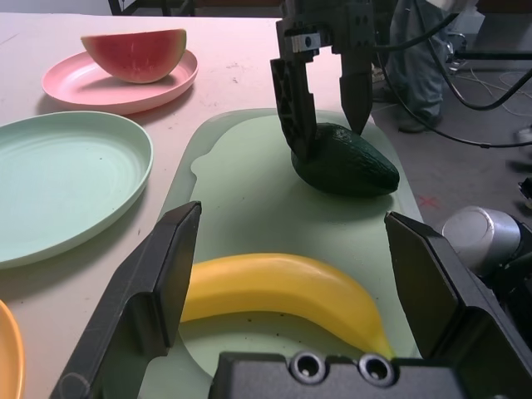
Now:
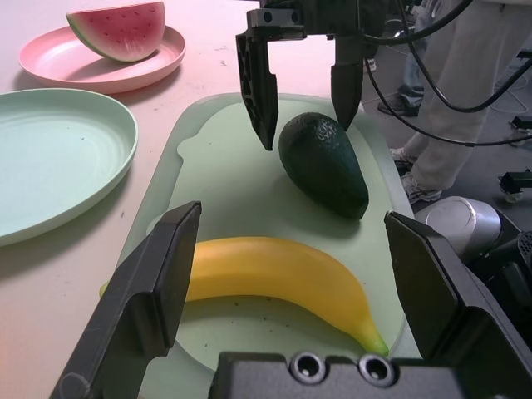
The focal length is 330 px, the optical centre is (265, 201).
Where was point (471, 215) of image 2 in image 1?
[489, 225]
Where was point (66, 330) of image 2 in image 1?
hidden
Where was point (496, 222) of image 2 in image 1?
[516, 232]
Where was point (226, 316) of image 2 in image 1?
[239, 332]
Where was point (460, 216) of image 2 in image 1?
[477, 226]
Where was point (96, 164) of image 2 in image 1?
[113, 183]
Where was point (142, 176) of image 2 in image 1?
[157, 194]
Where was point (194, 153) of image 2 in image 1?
[207, 170]
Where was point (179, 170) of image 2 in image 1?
[192, 188]
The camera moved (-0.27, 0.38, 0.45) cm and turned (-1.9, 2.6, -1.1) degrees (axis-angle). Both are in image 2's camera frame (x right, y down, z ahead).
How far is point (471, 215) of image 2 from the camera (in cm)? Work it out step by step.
Same point in image 1: (489, 225)
Lens distortion: small
Corrected for the turn = (489, 225) rotated by (1.9, -2.6, 1.1) degrees = (467, 218)
Disparity in x = 467 - 471 = -4 px, too small to triangulate
Depth ≈ 46.3 cm
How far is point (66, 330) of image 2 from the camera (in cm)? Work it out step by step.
Same point in image 1: hidden, so can't triangulate
Depth ≈ 19.8 cm
